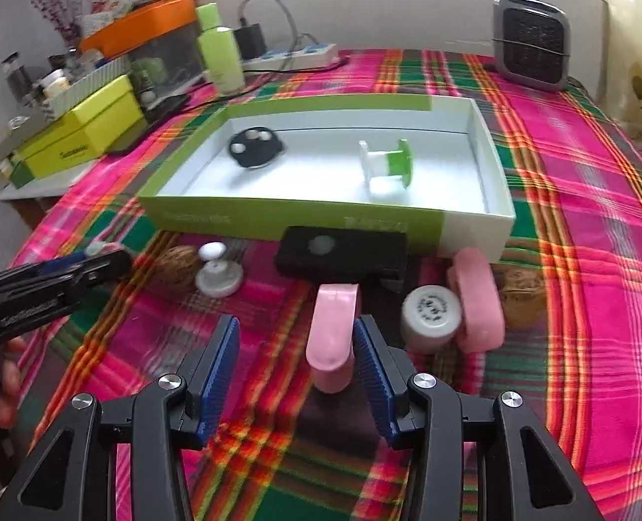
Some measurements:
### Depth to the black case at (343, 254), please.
0.147 m

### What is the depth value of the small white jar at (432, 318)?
0.122 m

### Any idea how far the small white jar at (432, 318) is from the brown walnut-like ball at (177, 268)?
0.132 m

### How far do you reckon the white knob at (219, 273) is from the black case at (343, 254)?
0.066 m

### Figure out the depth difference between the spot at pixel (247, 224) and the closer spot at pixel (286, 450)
0.067 m

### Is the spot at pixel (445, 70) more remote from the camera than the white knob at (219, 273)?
yes

